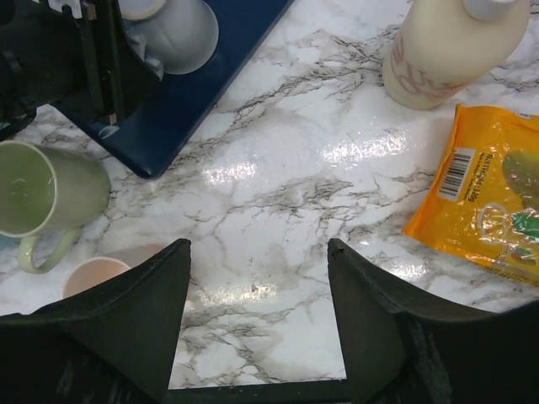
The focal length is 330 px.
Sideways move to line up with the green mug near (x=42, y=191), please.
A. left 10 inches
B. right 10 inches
A.
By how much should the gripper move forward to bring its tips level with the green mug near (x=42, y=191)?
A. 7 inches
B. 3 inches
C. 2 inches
A.
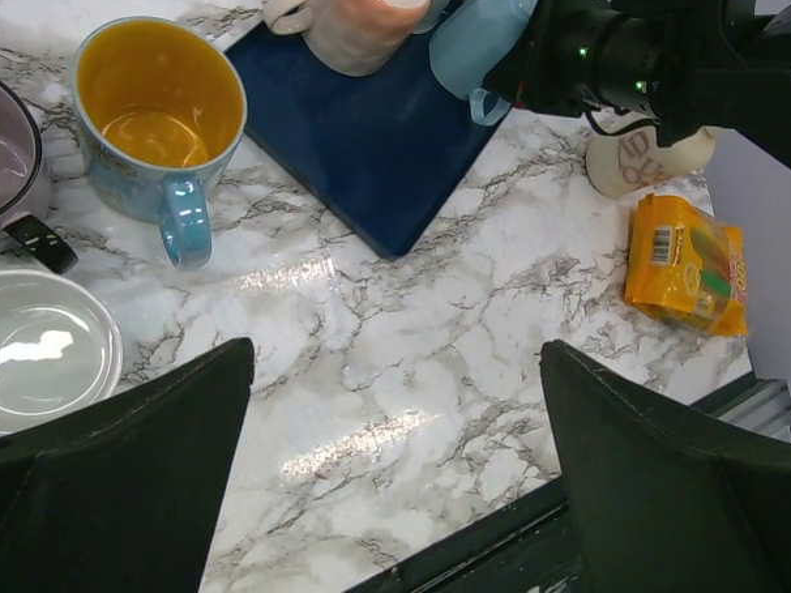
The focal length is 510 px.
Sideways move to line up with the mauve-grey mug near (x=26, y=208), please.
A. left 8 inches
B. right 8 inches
A.
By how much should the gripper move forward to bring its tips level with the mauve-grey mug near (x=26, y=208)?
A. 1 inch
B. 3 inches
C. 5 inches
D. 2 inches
C.
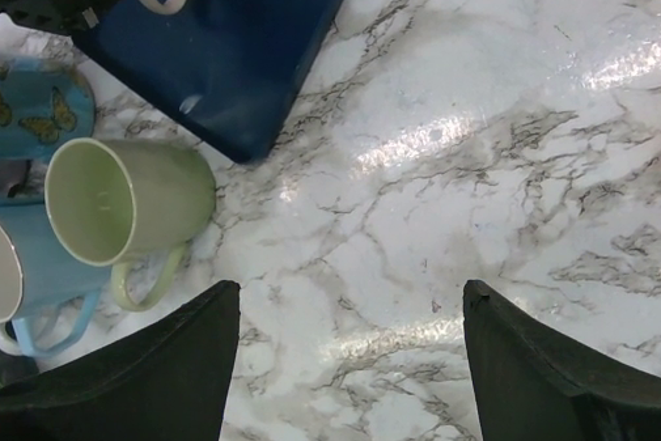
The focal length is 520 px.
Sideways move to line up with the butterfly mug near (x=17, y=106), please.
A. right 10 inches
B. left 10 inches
B.
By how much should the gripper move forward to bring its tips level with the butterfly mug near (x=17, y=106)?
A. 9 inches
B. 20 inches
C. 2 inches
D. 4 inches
A.
